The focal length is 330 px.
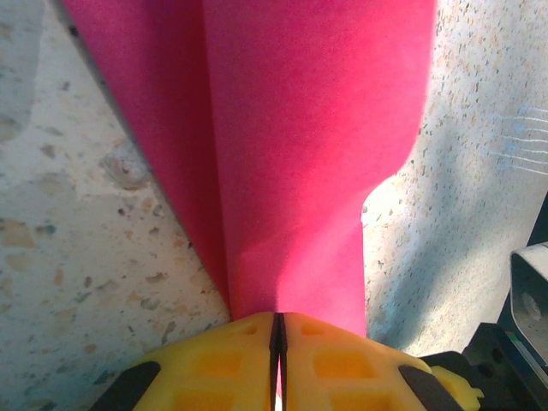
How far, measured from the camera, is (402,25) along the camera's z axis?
8.8 cm

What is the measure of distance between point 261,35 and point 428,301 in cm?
20.0

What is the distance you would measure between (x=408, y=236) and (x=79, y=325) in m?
0.135

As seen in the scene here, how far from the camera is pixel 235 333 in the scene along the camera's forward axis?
0.075 m

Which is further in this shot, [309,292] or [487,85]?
[487,85]

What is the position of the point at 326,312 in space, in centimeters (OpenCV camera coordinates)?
(1.7, 3.5, 10.8)

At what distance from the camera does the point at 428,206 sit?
159 millimetres

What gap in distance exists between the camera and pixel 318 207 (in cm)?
8.7

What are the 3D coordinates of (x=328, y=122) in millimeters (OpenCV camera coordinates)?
(13, -20, 81)

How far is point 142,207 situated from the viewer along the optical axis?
58 mm

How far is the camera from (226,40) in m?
0.058

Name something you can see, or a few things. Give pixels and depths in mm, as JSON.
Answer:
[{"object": "paper", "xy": [300, 128], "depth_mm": 75}]

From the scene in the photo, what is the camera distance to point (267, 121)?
0.069 m

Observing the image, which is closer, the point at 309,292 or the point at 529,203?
the point at 309,292

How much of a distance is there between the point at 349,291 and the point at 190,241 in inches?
2.68

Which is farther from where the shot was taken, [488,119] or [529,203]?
[529,203]

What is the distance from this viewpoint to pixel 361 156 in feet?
0.311

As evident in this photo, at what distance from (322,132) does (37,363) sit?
0.233 feet
